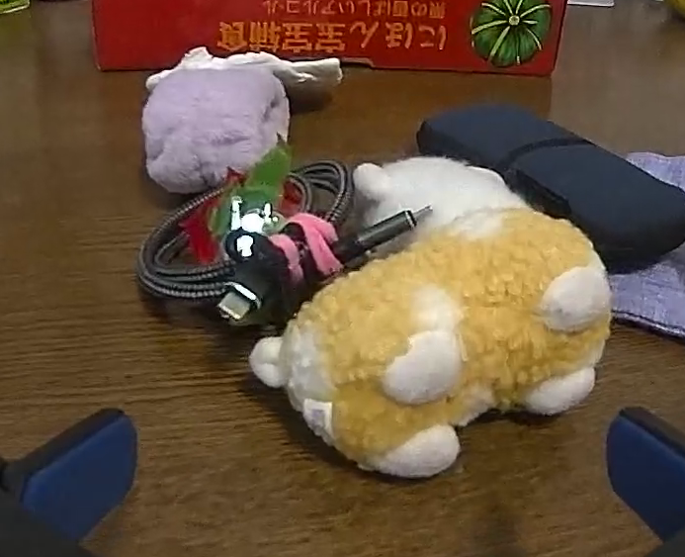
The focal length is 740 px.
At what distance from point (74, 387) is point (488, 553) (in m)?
0.142

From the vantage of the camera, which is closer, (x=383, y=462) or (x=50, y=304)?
(x=383, y=462)

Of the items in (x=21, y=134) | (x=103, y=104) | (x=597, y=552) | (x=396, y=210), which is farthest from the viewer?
(x=103, y=104)

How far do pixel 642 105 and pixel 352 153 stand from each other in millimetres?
226

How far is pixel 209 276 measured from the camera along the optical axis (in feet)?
0.801

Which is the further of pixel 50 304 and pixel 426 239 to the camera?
pixel 50 304

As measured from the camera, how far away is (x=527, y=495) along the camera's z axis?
0.205 m

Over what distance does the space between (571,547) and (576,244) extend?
89 millimetres

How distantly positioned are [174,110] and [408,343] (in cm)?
17.1

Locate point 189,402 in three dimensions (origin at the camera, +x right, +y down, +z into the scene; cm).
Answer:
(-5.0, 4.0, 23.3)

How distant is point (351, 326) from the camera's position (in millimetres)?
193

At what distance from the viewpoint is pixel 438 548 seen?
19.0cm

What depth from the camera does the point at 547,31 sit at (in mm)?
478

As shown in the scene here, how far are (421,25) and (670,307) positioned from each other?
0.283 meters

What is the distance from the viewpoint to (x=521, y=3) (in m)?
0.465

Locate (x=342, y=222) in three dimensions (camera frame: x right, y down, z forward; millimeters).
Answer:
(0, -19, 249)

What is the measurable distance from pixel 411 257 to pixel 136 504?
0.106 metres

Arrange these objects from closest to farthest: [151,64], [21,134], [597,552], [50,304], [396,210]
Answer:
[597,552]
[396,210]
[50,304]
[21,134]
[151,64]

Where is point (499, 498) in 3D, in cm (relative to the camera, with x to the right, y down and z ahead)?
(4.5, 6.4, 20.5)

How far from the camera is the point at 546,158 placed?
12.35 inches

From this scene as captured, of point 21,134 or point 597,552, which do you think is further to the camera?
point 21,134

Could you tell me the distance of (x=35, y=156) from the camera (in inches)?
14.66

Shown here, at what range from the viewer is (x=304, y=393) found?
0.659ft
